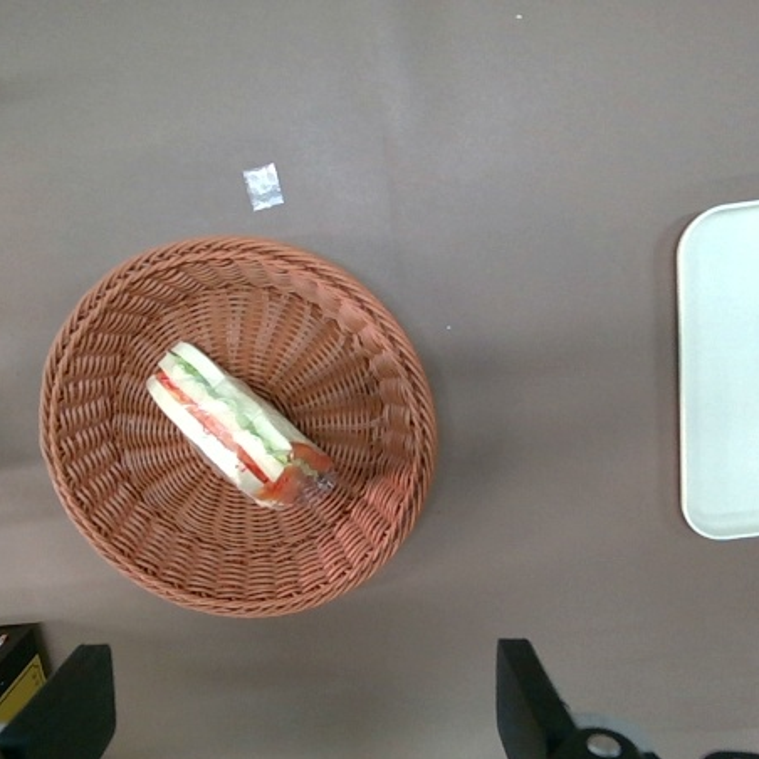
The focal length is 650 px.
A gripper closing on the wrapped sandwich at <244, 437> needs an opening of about 0.051 m.
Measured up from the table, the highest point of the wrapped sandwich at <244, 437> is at 0.129 m.
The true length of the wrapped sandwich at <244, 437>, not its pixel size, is 0.164 m.
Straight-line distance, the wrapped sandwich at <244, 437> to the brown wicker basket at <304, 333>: 0.114 m.
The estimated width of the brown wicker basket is 0.294 m.
